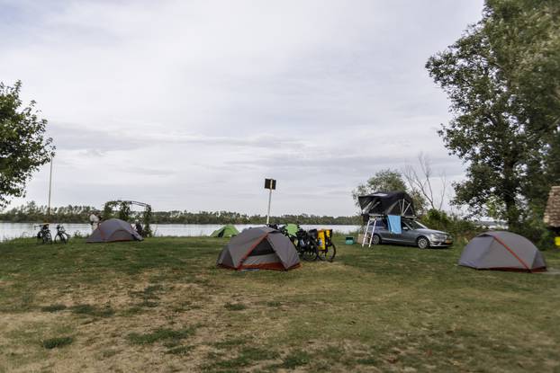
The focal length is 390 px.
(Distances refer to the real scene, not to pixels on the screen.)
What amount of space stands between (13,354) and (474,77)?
106 feet

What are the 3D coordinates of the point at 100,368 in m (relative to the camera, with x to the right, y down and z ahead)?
(-2.23, 2.27, 4.79)

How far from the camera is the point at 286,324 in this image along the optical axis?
21.7 feet

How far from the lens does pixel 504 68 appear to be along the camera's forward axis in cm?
2705

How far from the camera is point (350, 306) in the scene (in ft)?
25.7

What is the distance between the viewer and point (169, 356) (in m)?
5.12

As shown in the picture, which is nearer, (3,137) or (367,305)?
(367,305)

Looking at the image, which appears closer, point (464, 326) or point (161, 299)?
point (464, 326)

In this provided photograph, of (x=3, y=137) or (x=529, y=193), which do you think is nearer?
(x=3, y=137)

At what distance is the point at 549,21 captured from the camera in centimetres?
1984

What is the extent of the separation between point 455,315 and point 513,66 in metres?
24.7

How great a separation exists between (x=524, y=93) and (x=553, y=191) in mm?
7183

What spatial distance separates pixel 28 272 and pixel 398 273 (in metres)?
11.3

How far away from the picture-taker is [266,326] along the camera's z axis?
6457mm

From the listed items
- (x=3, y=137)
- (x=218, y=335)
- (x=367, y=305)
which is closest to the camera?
(x=218, y=335)

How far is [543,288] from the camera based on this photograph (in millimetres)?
10102

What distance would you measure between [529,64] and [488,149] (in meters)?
9.87

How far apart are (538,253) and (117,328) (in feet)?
43.7

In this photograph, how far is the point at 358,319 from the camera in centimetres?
685

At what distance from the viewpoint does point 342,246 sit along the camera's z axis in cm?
2086

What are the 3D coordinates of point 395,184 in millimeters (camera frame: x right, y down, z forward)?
(14978, -233, 49906)

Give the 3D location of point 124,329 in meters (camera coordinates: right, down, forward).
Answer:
(-2.58, 2.38, 6.40)

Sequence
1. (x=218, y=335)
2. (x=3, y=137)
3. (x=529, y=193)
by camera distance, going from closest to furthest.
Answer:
(x=218, y=335)
(x=3, y=137)
(x=529, y=193)
